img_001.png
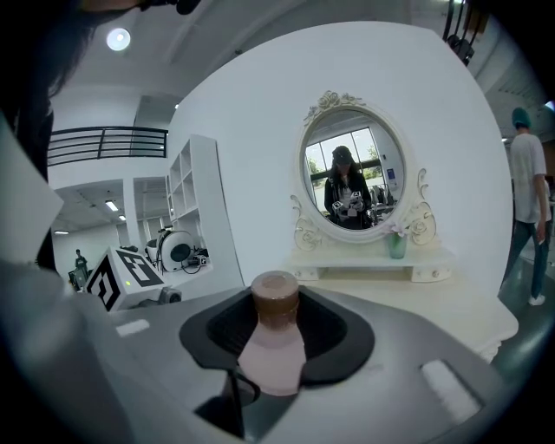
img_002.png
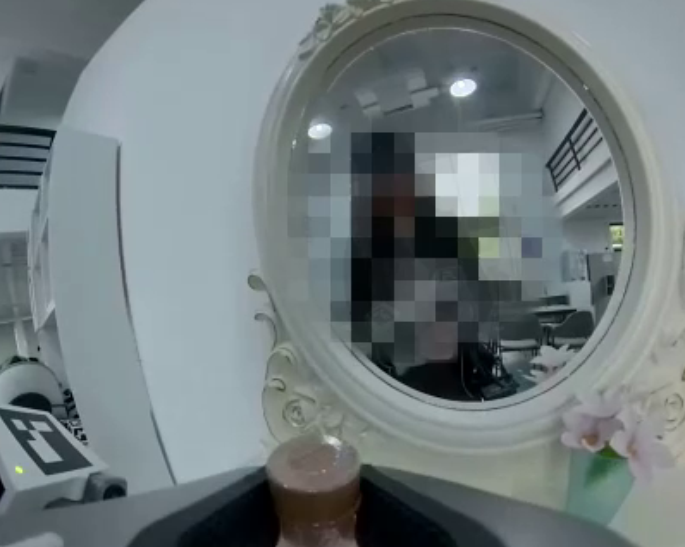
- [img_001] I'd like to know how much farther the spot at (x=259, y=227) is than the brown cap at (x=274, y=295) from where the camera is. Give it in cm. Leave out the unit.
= 78.9
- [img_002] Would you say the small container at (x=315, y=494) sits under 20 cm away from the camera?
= yep
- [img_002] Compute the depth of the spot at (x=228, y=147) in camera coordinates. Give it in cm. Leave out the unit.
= 45.1
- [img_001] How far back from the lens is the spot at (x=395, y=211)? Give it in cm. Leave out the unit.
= 42.9
